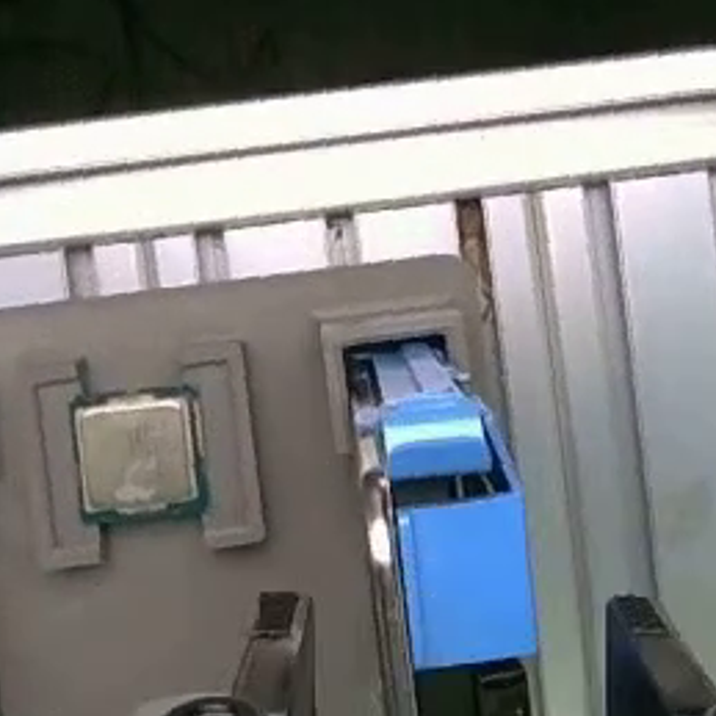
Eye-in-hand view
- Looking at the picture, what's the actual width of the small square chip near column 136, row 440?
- ~1.4 inches
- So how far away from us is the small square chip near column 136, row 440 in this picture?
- ~12.2 inches
